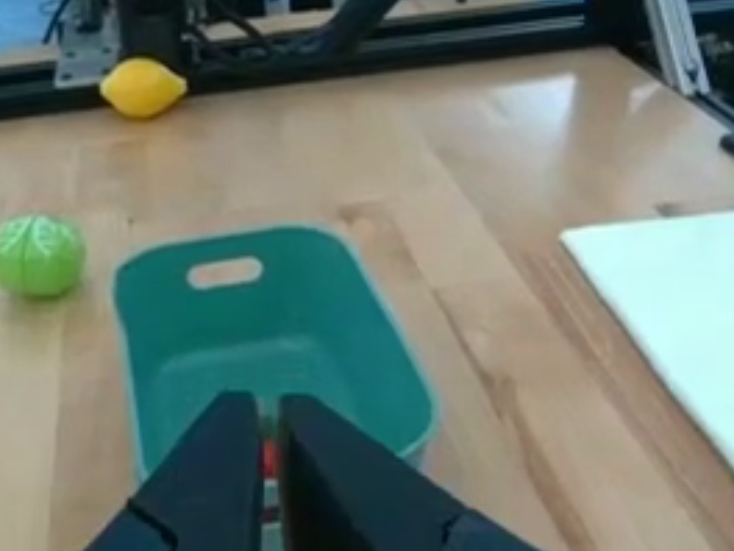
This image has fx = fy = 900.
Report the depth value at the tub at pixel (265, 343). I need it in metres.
About 0.411 metres from the camera.
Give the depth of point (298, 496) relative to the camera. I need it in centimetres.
I'd say 9.1 centimetres.
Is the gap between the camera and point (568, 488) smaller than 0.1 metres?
nope
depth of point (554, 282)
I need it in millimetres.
I'd estimate 464 millimetres.
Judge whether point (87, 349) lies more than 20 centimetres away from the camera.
yep
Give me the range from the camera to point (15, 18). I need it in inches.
Roughly 118.8 inches from the viewpoint.
